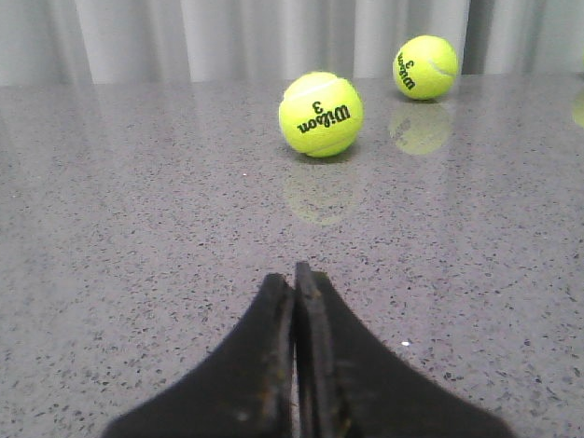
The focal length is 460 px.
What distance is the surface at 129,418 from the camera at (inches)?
2.4 in.

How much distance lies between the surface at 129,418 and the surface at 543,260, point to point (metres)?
0.236 m.

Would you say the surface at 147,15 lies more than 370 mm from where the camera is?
Yes.

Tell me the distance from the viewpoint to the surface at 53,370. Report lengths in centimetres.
19.4 cm.

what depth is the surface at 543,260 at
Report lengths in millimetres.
241 mm.

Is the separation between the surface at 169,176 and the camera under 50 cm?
Yes.

